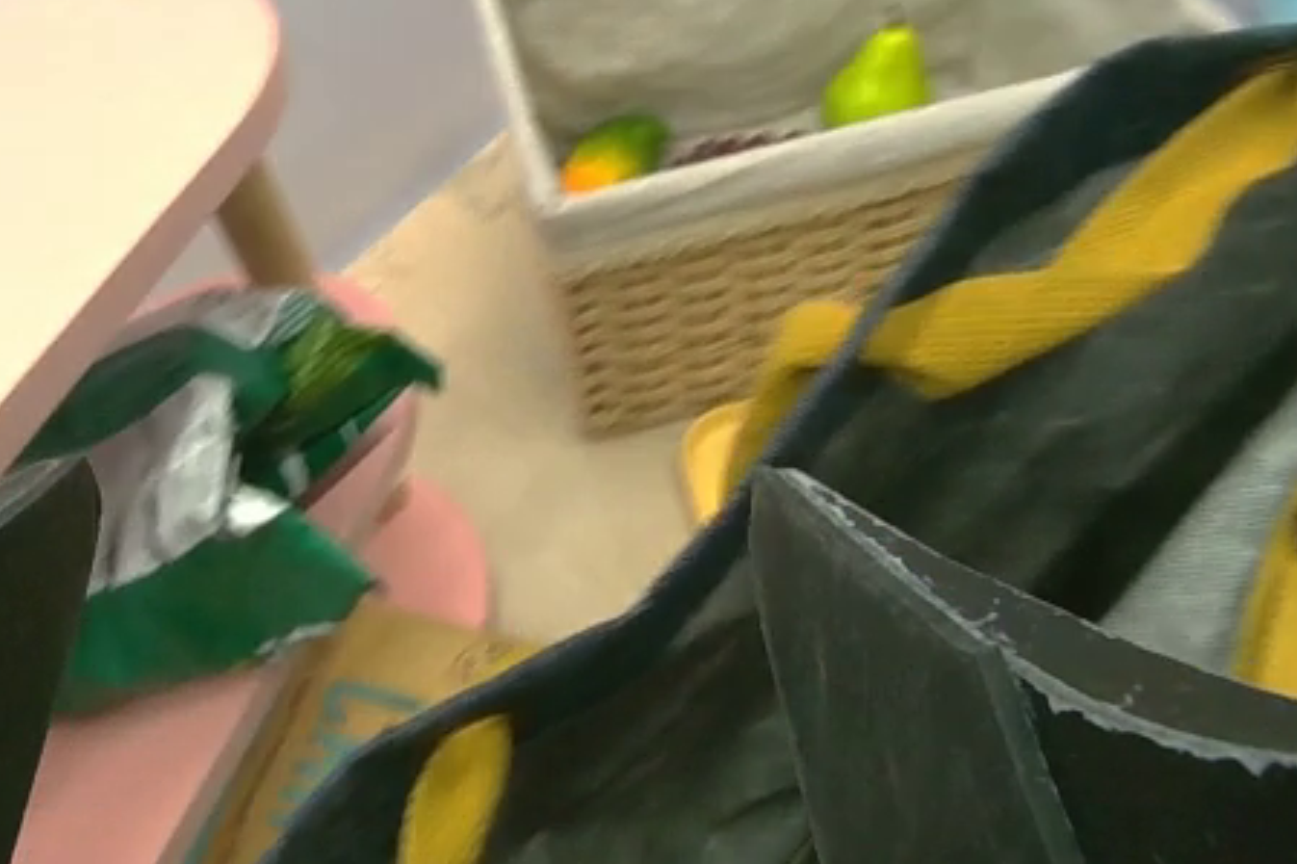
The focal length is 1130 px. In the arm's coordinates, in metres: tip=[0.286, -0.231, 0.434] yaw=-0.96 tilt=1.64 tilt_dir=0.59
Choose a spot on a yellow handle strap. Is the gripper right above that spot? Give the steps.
Yellow handle strap: pixel (457, 787)
Going straight down, the gripper lands at: (538, 754)
Error right in the picture ≈ -0.013 m
Error up in the picture ≈ -0.007 m
Picture right, in the arm's axes = (cos(yaw), sin(yaw)) = (cos(-0.96), sin(-0.96)) = (0.574, -0.819)
Picture up, in the arm's axes = (-sin(yaw), cos(yaw)) = (0.819, 0.574)
Move = error right × picture right + error up × picture up = -0.013 × (0.574, -0.819) + (-0.007) × (0.819, 0.574) = (-0.013, 0.007) m
New position = tip + move = (0.286, -0.231) + (-0.013, 0.007) = (0.273, -0.224) m
Distance to move = √((-0.013)² + 0.007²) = 0.015 m
Lined up (within 0.02 m)? 0.015 < 0.02, so yes
